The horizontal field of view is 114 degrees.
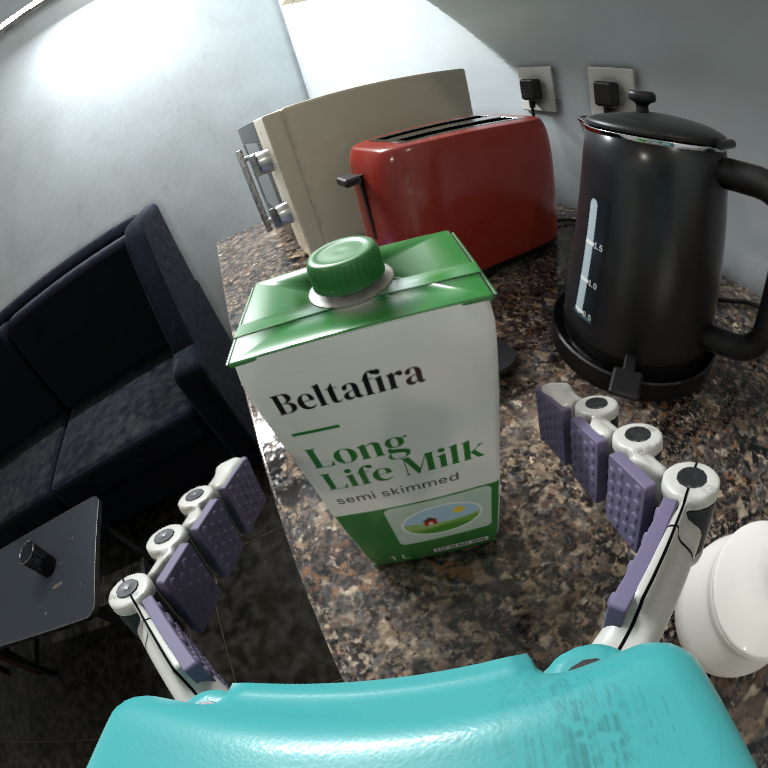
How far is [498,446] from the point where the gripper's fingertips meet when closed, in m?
0.05

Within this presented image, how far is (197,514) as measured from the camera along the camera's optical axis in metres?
0.11

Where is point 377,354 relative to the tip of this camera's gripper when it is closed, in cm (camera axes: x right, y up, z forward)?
(-0.6, 3.5, -2.4)

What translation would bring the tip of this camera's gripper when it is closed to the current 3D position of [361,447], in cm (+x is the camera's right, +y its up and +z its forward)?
(-1.2, 0.0, 0.6)

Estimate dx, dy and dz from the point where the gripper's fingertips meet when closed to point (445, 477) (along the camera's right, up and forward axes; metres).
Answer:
(0.025, -0.018, 0.028)

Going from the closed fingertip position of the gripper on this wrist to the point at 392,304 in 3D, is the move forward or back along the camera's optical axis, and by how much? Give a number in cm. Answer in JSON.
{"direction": "back", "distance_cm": 2.6}

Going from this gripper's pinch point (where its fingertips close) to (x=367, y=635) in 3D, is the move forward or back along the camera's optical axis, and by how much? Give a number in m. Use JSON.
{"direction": "forward", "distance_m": 0.067}

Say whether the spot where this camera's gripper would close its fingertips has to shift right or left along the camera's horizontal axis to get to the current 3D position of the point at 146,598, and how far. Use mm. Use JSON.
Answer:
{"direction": "left", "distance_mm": 64}

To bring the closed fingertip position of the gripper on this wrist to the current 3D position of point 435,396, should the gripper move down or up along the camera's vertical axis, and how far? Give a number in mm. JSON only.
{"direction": "up", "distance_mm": 21}

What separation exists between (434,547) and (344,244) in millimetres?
192

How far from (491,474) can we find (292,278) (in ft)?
0.42

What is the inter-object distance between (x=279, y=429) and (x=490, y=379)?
0.08 m

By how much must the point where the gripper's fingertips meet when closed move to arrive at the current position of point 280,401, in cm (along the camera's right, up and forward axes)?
(-4.0, 1.9, -1.5)

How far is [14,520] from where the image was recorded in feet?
3.51

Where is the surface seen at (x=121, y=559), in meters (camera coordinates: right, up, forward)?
(-1.171, -0.783, 1.320)

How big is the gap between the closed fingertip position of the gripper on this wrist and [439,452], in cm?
2.5

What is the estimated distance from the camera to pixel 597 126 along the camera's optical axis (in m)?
0.20

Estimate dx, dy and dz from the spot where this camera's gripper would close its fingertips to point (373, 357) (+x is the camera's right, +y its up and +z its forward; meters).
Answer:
(-0.007, 0.034, -0.024)

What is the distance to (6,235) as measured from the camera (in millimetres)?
1134

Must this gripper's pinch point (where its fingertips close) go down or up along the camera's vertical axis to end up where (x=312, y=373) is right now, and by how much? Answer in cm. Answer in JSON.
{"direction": "up", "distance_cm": 2.9}
